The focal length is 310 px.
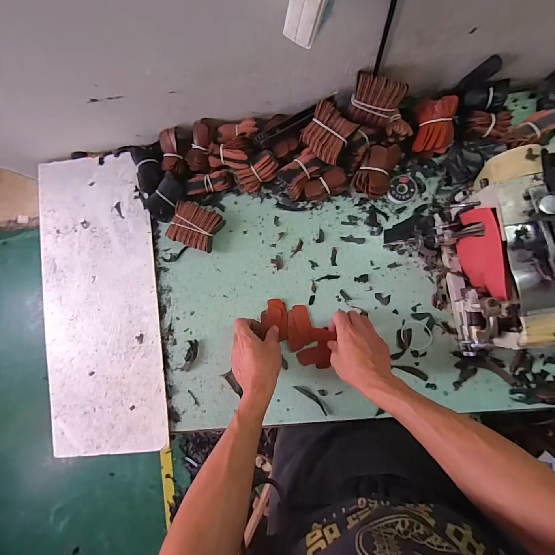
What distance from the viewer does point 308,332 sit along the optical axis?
0.533 m

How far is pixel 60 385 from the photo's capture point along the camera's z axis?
0.563 m

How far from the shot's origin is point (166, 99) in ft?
1.553

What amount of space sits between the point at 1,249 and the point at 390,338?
1.673m

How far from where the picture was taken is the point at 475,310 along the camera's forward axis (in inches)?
17.29

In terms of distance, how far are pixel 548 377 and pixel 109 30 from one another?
2.608 ft

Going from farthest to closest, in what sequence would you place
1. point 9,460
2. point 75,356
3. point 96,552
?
point 9,460 > point 96,552 > point 75,356

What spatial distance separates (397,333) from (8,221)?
1.685m

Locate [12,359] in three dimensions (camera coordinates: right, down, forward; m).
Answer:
(-1.209, 0.374, 1.395)

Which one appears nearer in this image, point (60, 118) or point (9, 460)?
point (60, 118)

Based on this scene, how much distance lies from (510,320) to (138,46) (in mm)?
603

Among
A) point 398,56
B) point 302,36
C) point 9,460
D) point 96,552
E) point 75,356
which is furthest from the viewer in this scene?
point 9,460

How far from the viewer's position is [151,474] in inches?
50.22

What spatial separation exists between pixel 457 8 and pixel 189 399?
696 millimetres

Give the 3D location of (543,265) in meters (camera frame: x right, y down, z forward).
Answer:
(0.327, -0.015, 0.376)

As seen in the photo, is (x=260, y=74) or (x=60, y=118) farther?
(x=60, y=118)

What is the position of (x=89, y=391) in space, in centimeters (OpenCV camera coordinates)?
(-34.4, 20.8, 55.9)

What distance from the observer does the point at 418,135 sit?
51.1 cm

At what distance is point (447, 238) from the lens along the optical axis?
1.608 feet

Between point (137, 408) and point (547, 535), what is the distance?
0.561 meters

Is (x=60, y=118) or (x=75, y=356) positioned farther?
(x=75, y=356)

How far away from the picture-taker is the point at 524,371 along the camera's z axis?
0.498m

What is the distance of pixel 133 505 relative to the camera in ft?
4.128
